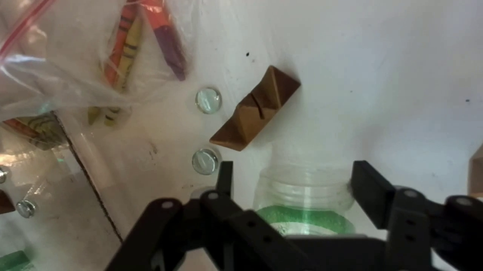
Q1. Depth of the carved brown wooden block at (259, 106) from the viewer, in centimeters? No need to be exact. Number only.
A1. 17

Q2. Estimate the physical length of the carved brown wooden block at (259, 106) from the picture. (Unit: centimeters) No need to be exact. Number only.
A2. 6

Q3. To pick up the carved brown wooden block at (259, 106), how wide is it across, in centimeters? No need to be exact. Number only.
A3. 2

